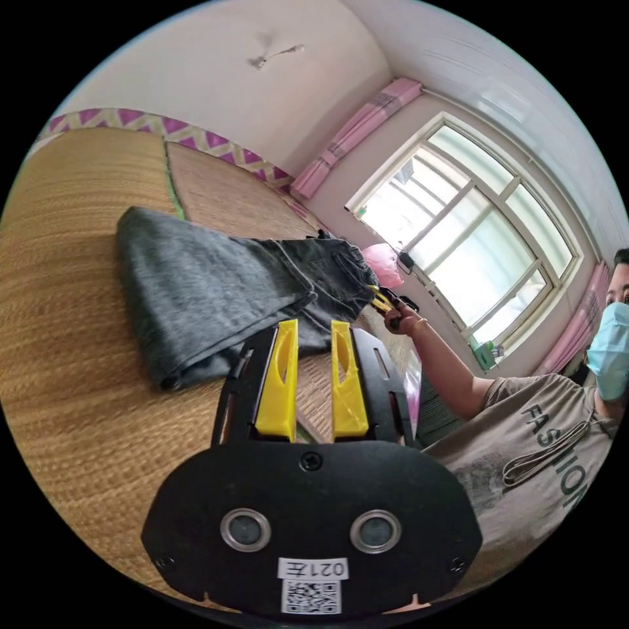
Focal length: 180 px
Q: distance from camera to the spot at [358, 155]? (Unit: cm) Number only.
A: 181.8
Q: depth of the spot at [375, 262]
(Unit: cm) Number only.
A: 136.8
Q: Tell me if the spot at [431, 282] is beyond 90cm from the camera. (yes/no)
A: Yes
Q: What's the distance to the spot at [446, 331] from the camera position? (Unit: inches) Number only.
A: 71.6
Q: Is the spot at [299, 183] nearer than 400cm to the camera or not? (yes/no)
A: Yes
